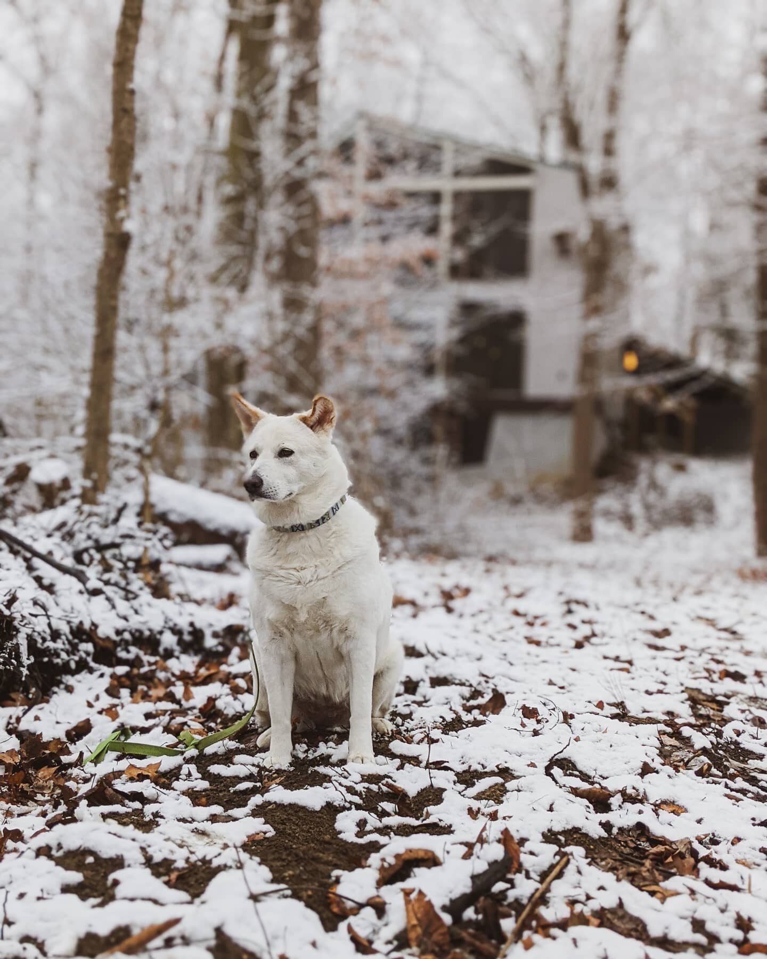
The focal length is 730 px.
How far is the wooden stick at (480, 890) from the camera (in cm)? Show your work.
Opposite edges: (448, 914), (510, 857)
Actual span ≈ 27.9 cm
Span in the image = √((510 − 448)² + (914 − 857)²) = 84 px
Distance = focal length × actual span / span in the image = 730 × 27.9 / 84 = 242.5 cm
